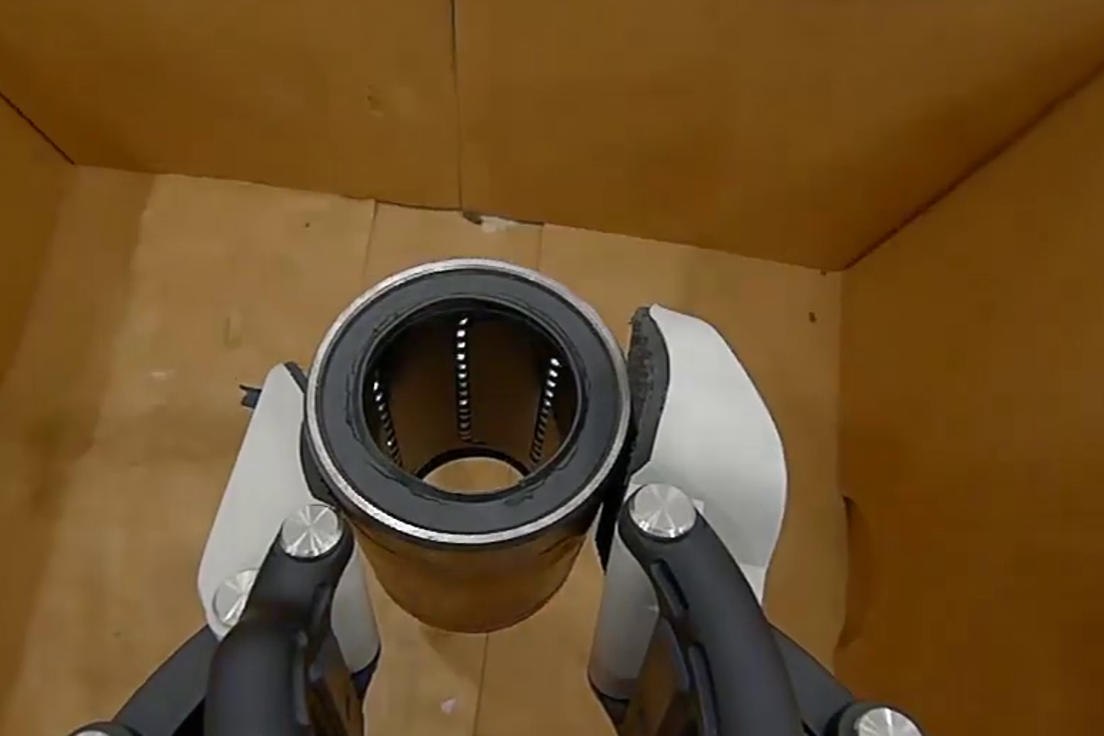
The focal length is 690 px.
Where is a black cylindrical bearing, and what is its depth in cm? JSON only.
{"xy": [449, 362], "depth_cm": 12.1}
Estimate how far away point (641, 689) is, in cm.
8.6
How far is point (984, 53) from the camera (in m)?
0.146
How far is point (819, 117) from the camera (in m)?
0.175
